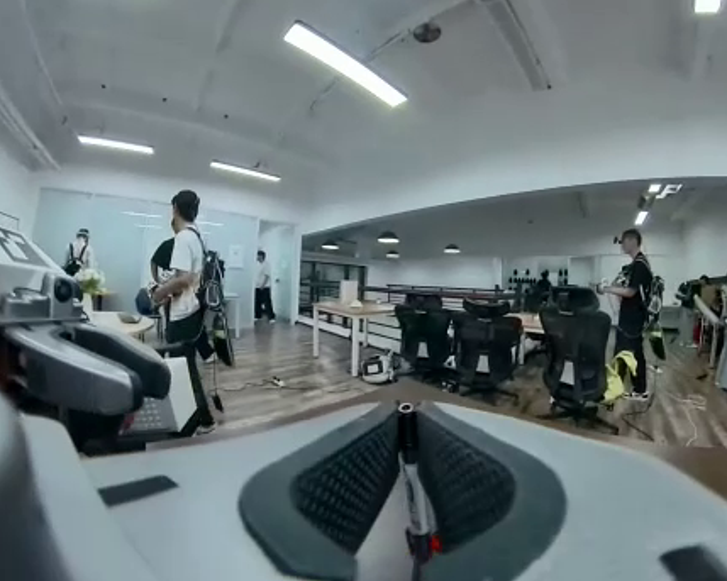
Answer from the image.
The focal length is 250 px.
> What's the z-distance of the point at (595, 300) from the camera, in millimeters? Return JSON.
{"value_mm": 1153}
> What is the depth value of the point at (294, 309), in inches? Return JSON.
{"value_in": 228.4}
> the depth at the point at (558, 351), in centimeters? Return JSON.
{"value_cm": 145.4}
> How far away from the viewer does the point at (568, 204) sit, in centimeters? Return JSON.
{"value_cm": 369.6}
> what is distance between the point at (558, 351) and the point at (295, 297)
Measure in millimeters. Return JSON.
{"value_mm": 5236}
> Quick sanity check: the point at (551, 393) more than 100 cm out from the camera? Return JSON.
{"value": true}
